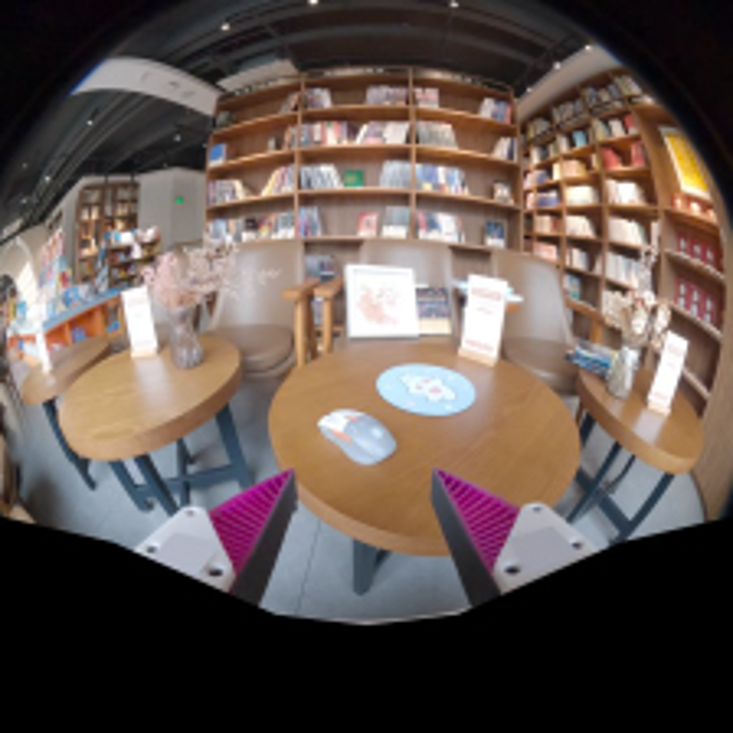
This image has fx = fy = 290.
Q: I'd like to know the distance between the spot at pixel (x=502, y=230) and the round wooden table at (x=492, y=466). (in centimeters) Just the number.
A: 219.1
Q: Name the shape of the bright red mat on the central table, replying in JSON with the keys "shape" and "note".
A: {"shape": "round", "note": "The mat on the central table is light blue, not bright red."}
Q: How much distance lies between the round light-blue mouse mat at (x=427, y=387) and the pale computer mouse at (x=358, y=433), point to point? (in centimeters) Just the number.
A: 22.8
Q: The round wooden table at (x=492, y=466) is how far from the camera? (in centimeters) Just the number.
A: 36.8
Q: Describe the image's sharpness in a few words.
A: Slightly blurry, low resolution
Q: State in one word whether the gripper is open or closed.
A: Open
